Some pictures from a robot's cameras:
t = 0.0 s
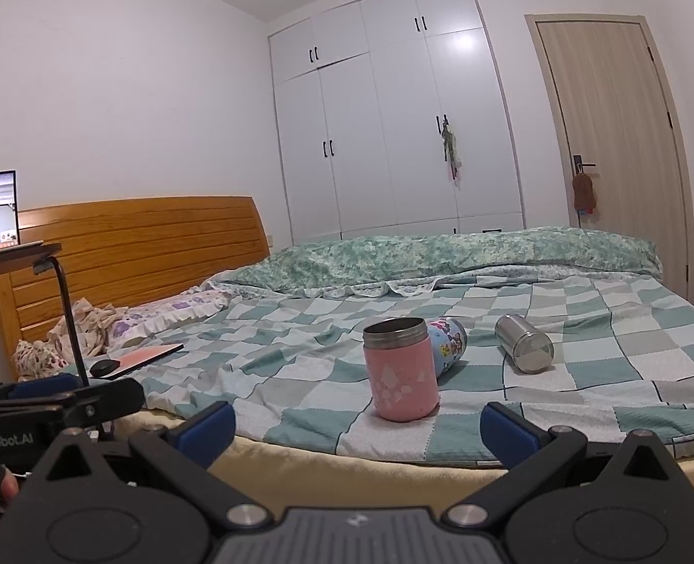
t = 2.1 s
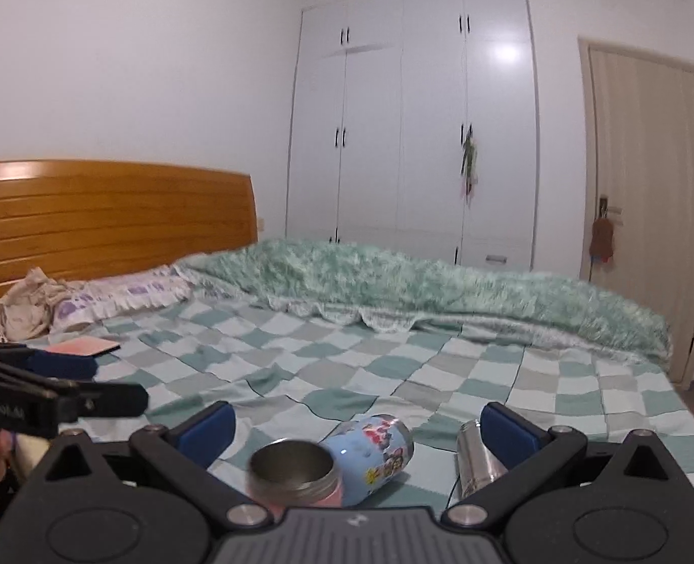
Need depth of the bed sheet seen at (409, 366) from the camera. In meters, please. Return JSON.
{"result_m": 0.79}
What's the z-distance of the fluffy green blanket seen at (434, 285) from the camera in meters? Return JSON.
{"result_m": 1.16}
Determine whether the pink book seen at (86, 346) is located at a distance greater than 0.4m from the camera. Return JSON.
{"result": true}
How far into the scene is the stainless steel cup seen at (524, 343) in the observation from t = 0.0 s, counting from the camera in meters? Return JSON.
{"result_m": 0.49}
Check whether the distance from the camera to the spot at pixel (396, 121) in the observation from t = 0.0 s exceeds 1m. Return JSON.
{"result": true}
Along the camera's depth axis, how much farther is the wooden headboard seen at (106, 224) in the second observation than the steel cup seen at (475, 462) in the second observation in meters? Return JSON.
{"result_m": 1.02}
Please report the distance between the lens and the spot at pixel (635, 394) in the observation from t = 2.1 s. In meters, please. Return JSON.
{"result_m": 0.58}
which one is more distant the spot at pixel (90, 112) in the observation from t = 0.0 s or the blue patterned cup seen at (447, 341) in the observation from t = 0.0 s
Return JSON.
{"result": "spot at pixel (90, 112) in the observation from t = 0.0 s"}
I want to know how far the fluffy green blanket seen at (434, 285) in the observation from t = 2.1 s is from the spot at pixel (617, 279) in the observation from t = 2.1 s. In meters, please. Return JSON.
{"result_m": 1.40}
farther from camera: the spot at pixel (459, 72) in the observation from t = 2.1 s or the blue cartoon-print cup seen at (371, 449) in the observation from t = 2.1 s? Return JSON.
{"result": "spot at pixel (459, 72) in the observation from t = 2.1 s"}
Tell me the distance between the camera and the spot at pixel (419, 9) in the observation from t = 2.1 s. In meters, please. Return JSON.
{"result_m": 2.09}
